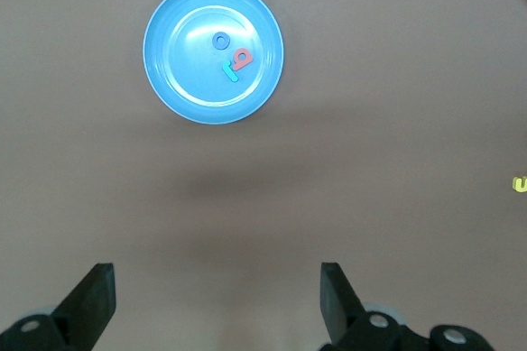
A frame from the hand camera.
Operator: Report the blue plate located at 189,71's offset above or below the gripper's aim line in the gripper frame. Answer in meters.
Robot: 0.129 up
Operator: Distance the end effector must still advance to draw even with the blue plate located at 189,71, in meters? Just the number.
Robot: 0.366
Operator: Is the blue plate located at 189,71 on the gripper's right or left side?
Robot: left
